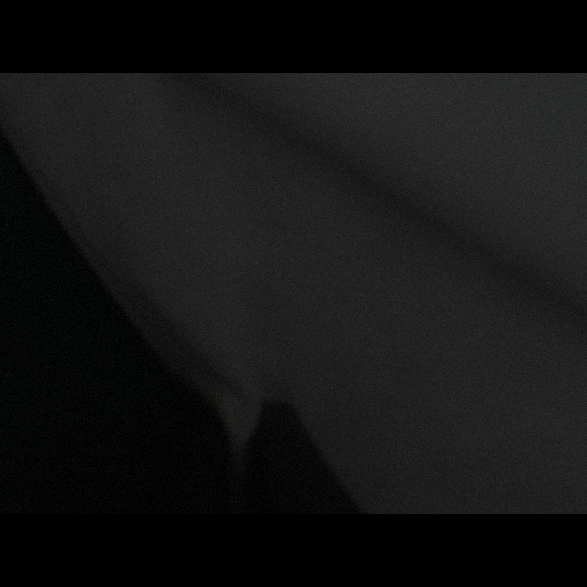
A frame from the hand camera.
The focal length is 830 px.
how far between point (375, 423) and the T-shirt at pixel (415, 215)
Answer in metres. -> 0.029m
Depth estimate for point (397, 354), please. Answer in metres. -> 0.116m
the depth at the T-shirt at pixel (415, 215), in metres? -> 0.112m
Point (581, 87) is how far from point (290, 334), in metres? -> 0.050m
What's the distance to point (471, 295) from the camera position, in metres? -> 0.117m
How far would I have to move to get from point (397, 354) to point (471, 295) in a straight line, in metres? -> 0.013m
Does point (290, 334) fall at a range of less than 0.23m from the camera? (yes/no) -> yes
